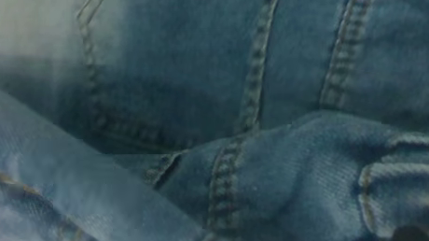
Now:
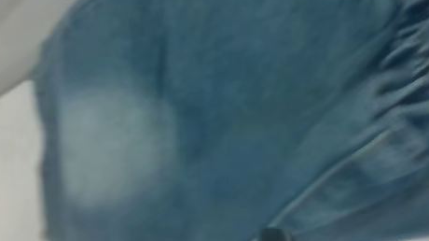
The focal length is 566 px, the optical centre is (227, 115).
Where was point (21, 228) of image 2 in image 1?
out of view
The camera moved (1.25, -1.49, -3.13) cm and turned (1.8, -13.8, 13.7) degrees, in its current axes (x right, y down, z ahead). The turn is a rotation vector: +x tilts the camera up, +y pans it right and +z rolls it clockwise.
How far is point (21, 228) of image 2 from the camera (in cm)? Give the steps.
In image 1: out of view, so can't triangulate
Estimated depth ≈ 71.7 cm
